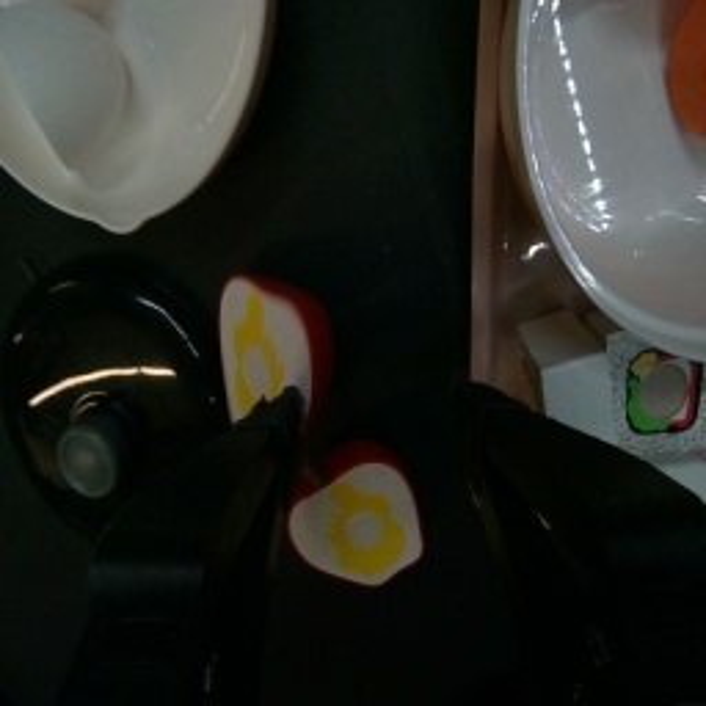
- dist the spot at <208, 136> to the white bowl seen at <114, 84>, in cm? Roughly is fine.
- About 3 centimeters apart.
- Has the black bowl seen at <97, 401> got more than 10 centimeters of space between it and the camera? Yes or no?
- Yes
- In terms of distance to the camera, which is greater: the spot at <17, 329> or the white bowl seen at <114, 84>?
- I think the spot at <17, 329>.
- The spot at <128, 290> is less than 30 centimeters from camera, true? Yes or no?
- Yes
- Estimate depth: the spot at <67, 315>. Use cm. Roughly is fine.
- I'd estimate 19 centimeters.
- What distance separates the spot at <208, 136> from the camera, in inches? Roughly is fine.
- Maybe 6 inches.
